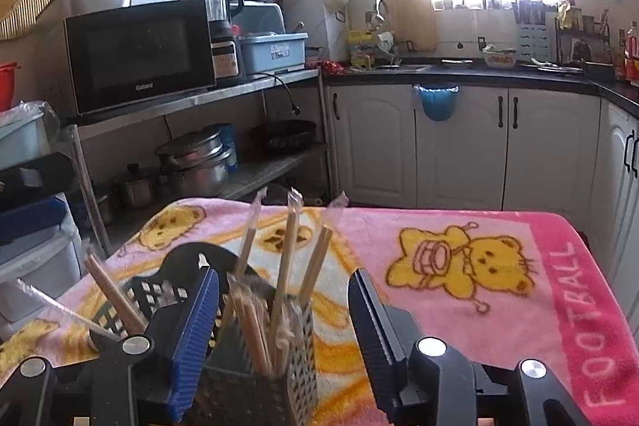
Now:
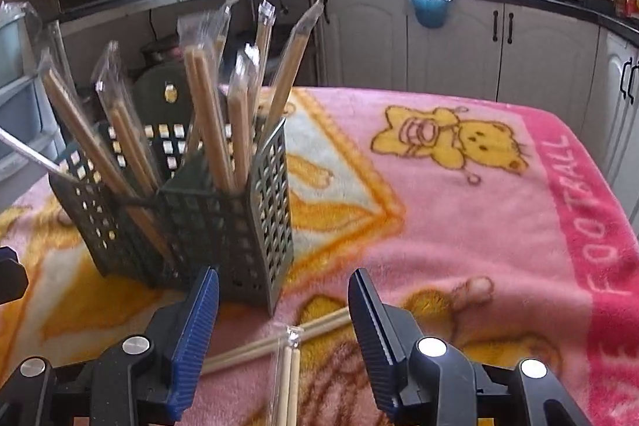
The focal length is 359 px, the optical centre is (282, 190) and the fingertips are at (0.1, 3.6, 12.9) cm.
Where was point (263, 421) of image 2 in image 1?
out of view
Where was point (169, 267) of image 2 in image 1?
[204, 410]
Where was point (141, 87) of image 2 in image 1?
[175, 257]
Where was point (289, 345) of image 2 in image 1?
out of view
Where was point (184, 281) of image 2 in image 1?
[218, 420]
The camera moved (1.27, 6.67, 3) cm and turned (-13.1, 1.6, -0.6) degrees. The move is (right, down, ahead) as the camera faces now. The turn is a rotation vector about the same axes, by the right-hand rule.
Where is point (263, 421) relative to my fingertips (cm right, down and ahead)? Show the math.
In image 1: out of view, so can't triangulate
Depth by eye ≈ 18.0 cm
Right of the camera ≈ -1.2 cm
Down from the camera ≈ 13.7 cm
Offset = (right, down, depth) - fingertips = (-1.2, 13.7, 18.0) - (0.1, 3.6, 12.9) = (-1.3, 10.1, 5.1) cm
Would the fingertips close on that exact spot? no
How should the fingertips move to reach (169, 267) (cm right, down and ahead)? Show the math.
In image 1: (204, 410)
Lens distortion: too large to triangulate
Depth by eye ≈ 26.5 cm
Right of the camera ≈ -8.8 cm
Down from the camera ≈ 6.0 cm
Offset = (right, down, depth) - fingertips = (-8.8, 6.0, 26.5) - (0.1, 3.6, 12.9) = (-8.9, 2.4, 13.6) cm
Would the fingertips close on that exact spot? no
